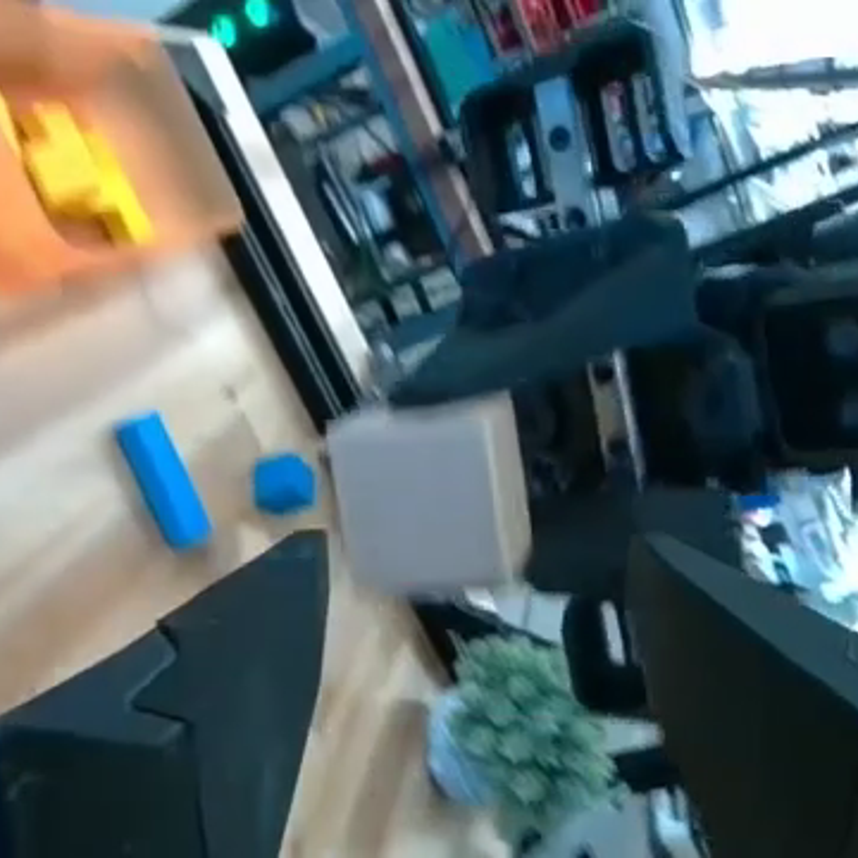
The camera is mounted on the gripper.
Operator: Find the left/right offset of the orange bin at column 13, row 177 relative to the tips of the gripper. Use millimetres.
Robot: 185 millimetres to the left.
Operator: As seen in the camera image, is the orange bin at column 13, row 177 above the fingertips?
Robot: Yes.
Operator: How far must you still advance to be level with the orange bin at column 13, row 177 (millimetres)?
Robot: ~246 millimetres.
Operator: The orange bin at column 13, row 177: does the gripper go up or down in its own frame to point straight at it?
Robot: Up.
